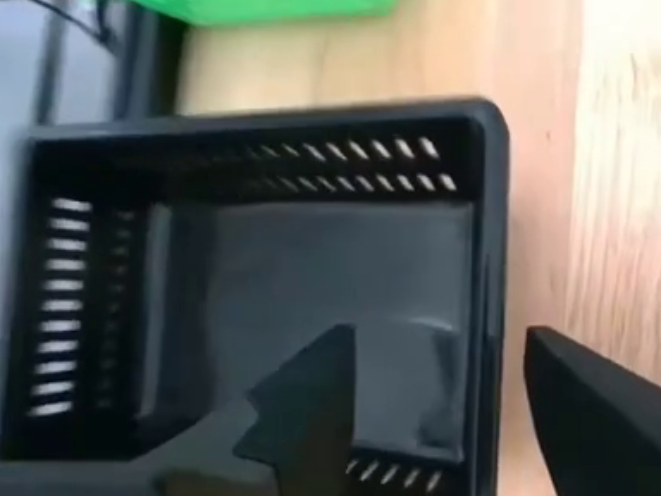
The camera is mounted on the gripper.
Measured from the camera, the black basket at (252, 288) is 0.202m away.
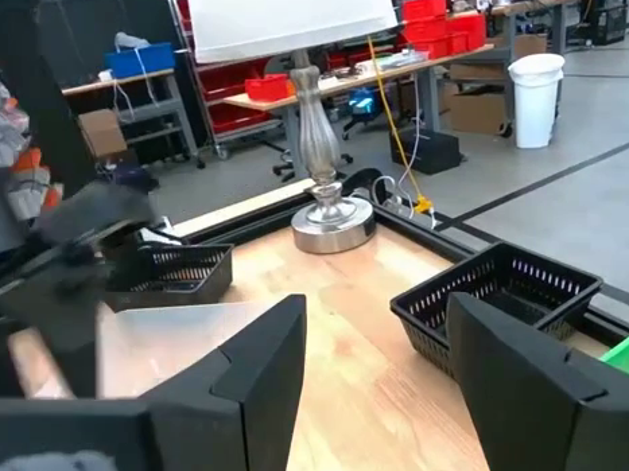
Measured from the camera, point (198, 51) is 0.493m away.
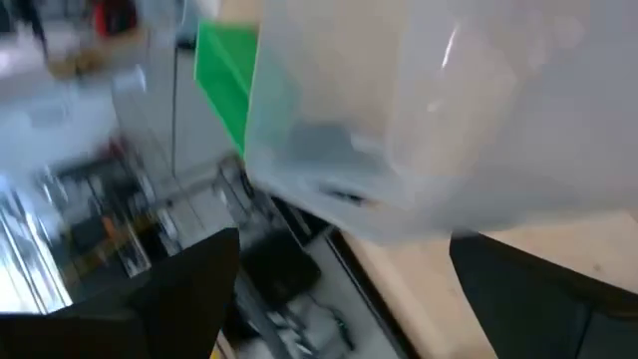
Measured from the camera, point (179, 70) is 3.139m away.
